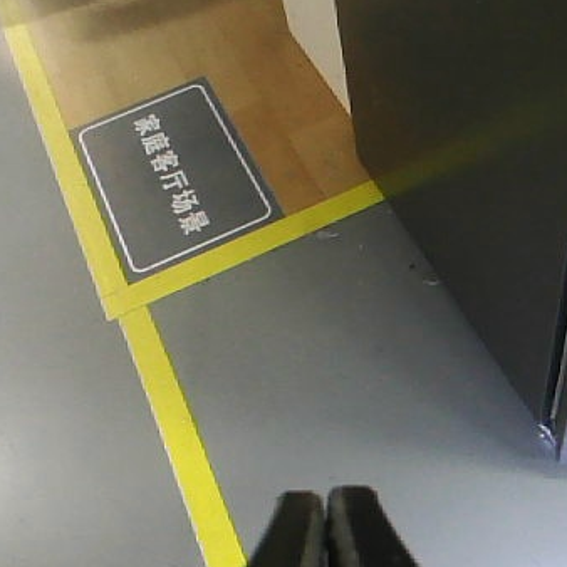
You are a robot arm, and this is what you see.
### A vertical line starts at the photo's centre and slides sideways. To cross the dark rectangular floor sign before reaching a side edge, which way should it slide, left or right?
left

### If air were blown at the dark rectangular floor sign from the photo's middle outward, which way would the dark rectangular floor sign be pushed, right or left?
left

